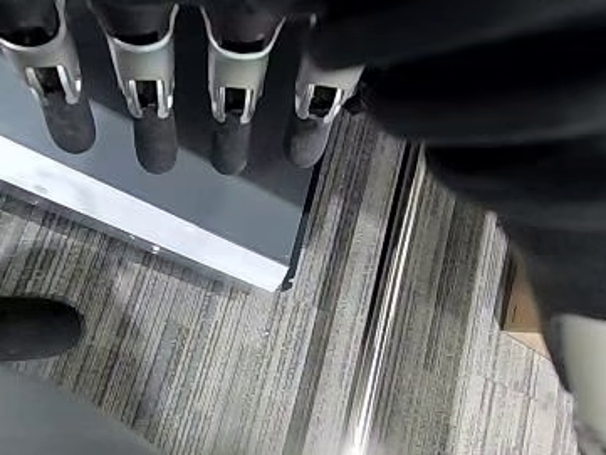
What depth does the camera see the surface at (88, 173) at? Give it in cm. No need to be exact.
Approximately 40 centimetres.
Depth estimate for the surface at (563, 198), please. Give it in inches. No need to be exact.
Somewhere near 3 inches.
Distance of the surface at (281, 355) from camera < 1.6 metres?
yes
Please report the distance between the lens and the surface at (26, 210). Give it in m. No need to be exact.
Somewhere near 0.50 metres.
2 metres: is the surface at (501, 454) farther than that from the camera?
no
